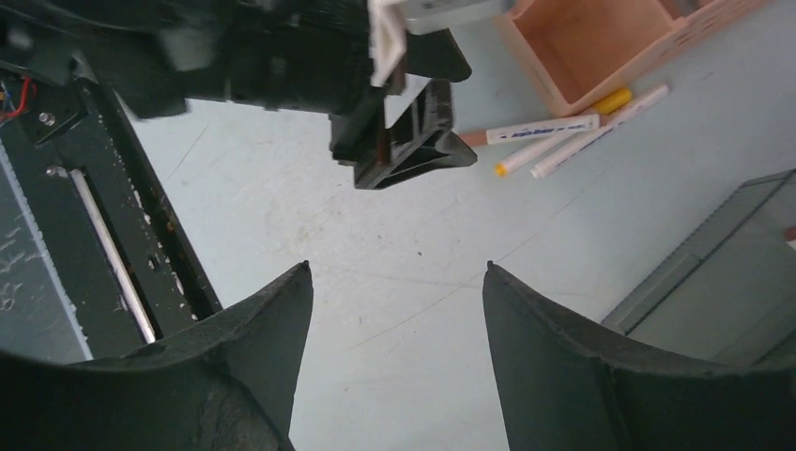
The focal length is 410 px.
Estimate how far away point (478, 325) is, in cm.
34.4
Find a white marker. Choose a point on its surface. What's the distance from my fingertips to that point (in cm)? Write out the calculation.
Where the fingertips would meet: at (397, 271), depth ≈ 14.9 cm
White marker: at (636, 107), depth ≈ 32.4 cm
Forward = object depth − fingertip depth = 32.4 − 14.9 = 17.5 cm
Right of the fingertips ≈ 19.2 cm
Down from the fingertips ≈ -11.2 cm
Distance = √(forward² + right² + down²) = √(17.5² + 19.2² + (-11.2)²) = 28.3 cm
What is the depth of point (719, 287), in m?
0.31
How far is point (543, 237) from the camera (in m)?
0.34
